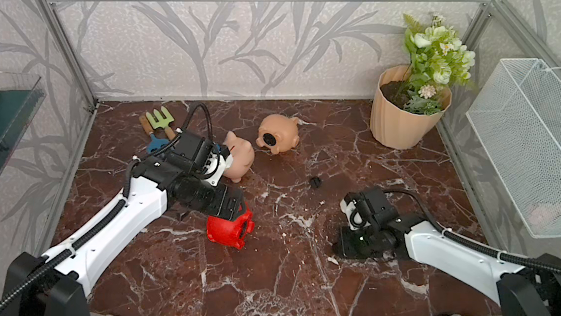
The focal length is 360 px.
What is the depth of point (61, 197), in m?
1.050
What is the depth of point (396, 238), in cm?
64.7
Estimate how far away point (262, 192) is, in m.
1.010
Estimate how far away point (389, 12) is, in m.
1.033
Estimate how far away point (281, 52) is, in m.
1.136
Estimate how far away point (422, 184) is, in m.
1.021
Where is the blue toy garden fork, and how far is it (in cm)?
(160, 146), 108.9 cm
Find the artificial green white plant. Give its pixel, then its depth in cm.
(440, 60), 88.8 cm
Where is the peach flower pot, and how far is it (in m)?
(391, 124), 0.995 m
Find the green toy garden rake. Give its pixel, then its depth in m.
(166, 120), 1.158 m
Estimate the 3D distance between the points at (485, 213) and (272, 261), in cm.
62.5
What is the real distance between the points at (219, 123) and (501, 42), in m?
0.824
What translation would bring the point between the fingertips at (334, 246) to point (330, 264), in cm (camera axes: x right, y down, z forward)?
-1.3, 3.9, -1.3
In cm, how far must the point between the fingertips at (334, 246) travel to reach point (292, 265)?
11.5
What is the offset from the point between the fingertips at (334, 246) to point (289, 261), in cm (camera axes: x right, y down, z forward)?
-11.3, 3.2, -1.2
